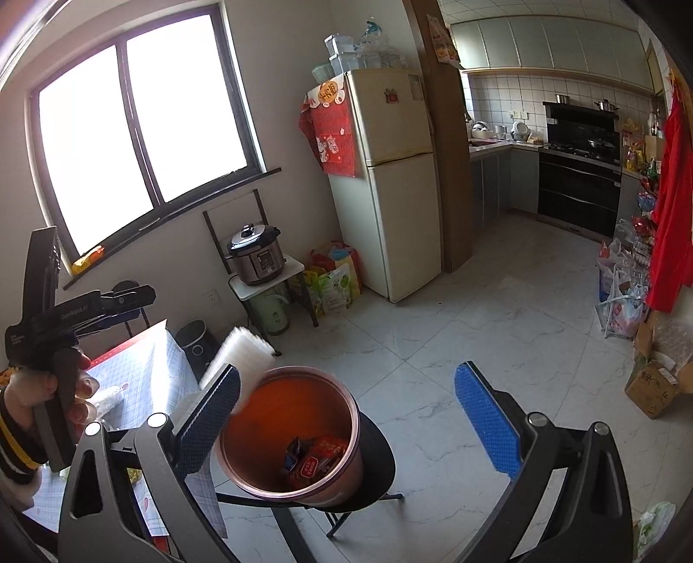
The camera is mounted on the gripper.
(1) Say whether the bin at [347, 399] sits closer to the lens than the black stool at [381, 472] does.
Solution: Yes
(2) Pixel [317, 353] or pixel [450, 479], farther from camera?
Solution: Pixel [317, 353]
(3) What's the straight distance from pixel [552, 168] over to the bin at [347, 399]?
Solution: 2.76 metres
